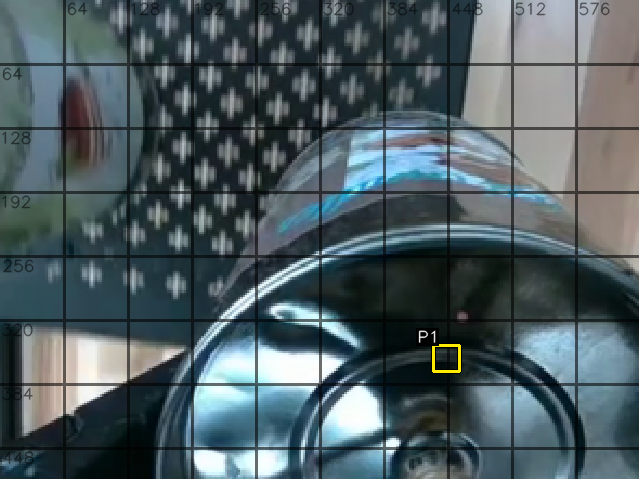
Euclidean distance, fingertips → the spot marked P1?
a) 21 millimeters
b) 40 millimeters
b
